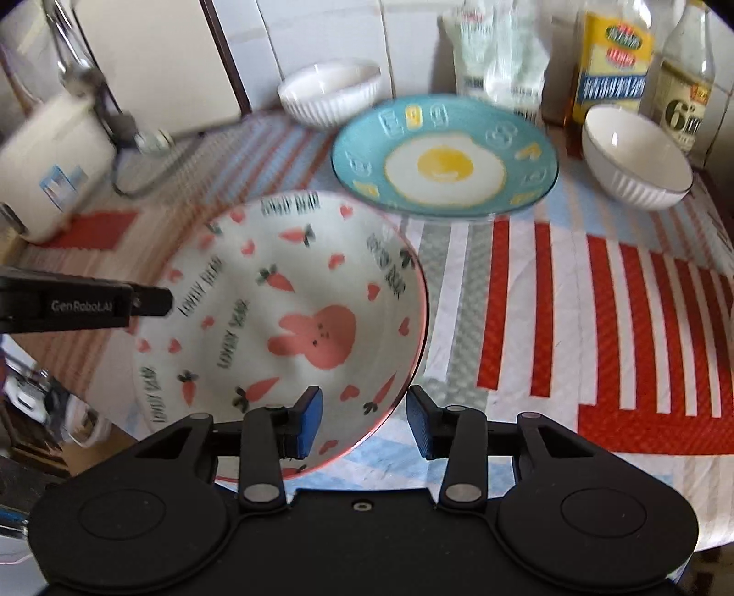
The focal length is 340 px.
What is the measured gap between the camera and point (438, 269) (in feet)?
0.782

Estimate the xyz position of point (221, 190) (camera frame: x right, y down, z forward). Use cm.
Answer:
(-15.5, -14.1, 33.7)

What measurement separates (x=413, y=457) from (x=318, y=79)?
419mm

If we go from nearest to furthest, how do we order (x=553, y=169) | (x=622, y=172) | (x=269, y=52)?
1. (x=622, y=172)
2. (x=553, y=169)
3. (x=269, y=52)

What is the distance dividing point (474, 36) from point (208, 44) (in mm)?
322

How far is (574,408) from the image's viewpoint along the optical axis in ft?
0.572

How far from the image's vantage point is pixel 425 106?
0.310 m

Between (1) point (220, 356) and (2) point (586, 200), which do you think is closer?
(1) point (220, 356)

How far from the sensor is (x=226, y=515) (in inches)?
1.91

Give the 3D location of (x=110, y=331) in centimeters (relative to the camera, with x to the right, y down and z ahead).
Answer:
(-25.1, 1.3, 27.5)

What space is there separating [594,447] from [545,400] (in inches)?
5.06

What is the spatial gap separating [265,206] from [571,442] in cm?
23.9

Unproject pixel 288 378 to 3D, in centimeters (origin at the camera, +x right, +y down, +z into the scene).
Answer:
(-4.3, 3.6, 19.7)

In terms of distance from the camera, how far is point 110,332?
0.276 meters

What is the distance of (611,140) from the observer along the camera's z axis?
0.230 metres

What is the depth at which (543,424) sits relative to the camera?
81mm

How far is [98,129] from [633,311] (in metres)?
0.795

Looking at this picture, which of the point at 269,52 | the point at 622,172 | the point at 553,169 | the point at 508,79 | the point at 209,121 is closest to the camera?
the point at 622,172

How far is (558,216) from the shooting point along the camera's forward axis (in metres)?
0.244

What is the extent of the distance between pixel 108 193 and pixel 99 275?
21.2 centimetres

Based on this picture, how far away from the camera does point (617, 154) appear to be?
0.232 metres

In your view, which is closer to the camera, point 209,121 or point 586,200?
point 586,200

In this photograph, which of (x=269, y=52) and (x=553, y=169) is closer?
(x=553, y=169)
